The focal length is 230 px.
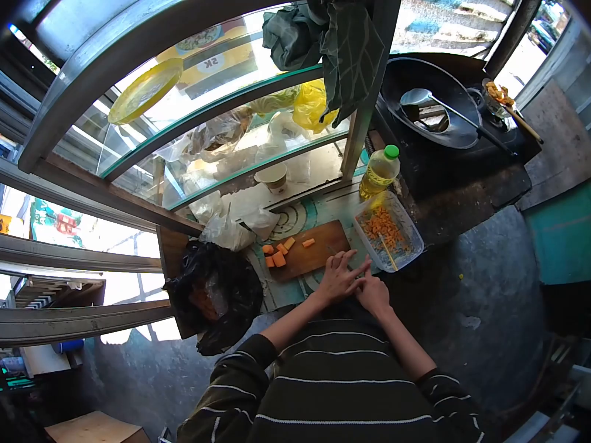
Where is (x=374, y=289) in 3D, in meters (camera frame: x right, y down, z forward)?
(0.177, 0.152, 0.471)

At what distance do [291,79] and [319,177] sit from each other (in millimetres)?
387

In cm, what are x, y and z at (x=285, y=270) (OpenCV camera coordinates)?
(-2.7, 13.3, 61.3)

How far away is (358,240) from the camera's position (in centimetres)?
62.8

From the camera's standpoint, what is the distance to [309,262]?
616 millimetres

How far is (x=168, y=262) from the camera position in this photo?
0.511 metres

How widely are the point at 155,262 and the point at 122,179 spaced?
0.278 meters

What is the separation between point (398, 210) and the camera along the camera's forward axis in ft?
1.902

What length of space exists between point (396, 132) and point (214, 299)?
0.675m

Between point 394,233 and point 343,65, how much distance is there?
52.3cm

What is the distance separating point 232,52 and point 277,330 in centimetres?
60.7

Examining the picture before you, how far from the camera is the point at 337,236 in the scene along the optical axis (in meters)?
0.629

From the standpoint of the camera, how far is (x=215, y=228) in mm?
450

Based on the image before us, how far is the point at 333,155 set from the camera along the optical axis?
65.4 centimetres

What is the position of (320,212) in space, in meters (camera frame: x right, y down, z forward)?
(0.073, -0.027, 0.659)

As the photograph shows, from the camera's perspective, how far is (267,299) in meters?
0.617

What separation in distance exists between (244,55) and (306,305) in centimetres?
58.7

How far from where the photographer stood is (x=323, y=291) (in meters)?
0.485
